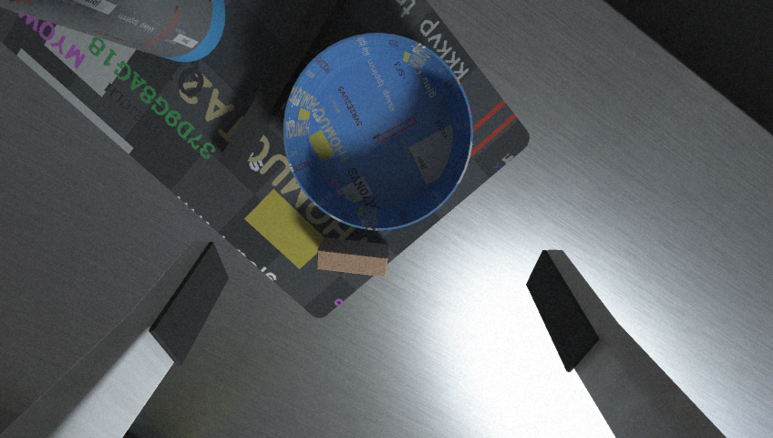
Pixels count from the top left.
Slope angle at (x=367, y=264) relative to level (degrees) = 0°
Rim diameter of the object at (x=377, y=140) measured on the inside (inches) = 4 inches
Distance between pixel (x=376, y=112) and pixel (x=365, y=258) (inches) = 4 inches
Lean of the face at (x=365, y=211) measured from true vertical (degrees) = 5°
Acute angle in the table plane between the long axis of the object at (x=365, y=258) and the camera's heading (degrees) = 88°
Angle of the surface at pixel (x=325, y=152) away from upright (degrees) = 90°
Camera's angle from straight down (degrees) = 17°
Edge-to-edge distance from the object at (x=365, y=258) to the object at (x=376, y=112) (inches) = 1 inch
